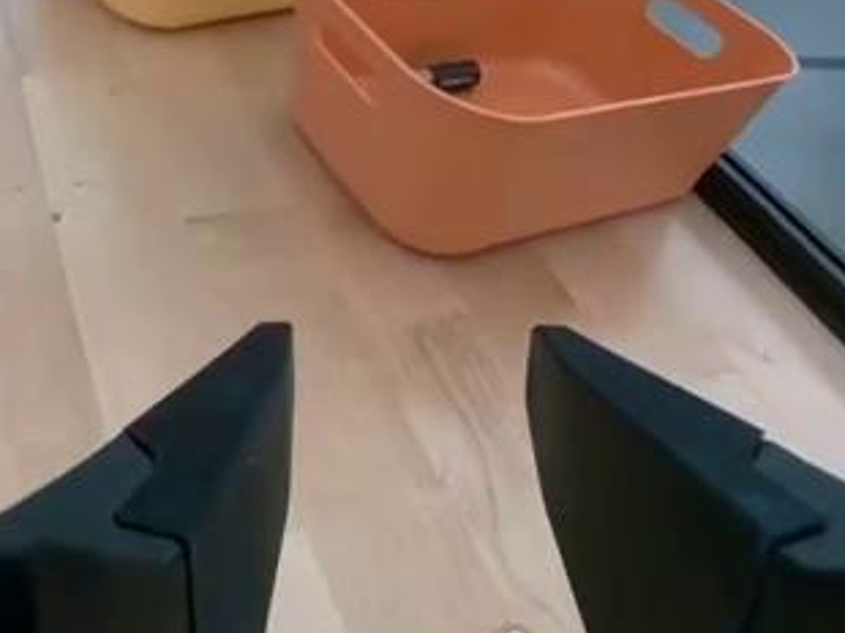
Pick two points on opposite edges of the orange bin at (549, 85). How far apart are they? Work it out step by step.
Physical span ≈ 19.7 cm
Opposite edges: (292, 96), (780, 85)
Span in pixels = √((780 - 292)² + (96 - 85)²) = 488 px
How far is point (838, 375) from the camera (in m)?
0.353
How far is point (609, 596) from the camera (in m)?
0.083
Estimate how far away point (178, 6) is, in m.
0.426
